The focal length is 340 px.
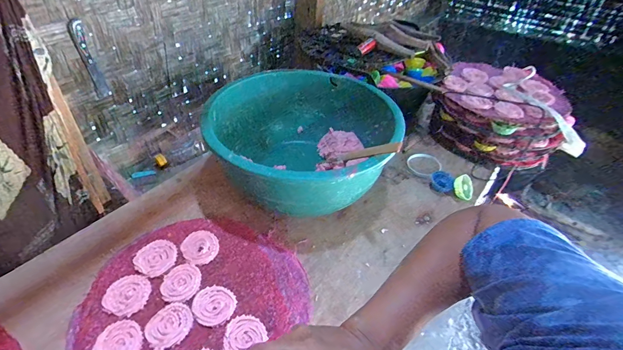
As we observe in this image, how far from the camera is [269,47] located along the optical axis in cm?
121.6

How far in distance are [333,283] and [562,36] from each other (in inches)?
89.10

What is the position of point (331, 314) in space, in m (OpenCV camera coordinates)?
(0.036, 0.257, 0.631)

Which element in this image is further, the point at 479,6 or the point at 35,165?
the point at 479,6

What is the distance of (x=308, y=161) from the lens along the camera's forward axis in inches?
39.16

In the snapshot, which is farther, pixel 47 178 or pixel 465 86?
pixel 465 86

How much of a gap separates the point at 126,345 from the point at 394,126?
0.705 m

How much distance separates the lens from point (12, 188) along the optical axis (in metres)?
0.632

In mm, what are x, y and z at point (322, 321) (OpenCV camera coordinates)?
(19, 263, 618)

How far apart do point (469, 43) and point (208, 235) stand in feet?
8.090

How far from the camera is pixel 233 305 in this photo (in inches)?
24.32

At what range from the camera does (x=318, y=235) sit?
0.761m

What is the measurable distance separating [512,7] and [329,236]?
1.833m

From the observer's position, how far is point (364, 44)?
1.042 metres

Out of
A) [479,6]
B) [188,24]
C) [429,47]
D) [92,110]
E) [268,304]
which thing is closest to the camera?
[268,304]

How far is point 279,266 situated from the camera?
2.246 feet

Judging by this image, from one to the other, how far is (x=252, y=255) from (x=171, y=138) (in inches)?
21.59

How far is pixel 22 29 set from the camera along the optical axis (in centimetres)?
55.2

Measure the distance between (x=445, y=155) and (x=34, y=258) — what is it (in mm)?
1048

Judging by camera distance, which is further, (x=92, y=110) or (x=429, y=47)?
(x=429, y=47)

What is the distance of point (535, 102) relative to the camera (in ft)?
3.186

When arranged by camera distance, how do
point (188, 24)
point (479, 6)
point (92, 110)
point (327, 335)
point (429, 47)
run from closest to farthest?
point (327, 335), point (92, 110), point (188, 24), point (429, 47), point (479, 6)

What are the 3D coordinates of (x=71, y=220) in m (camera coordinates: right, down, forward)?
(-0.515, 0.097, 0.736)
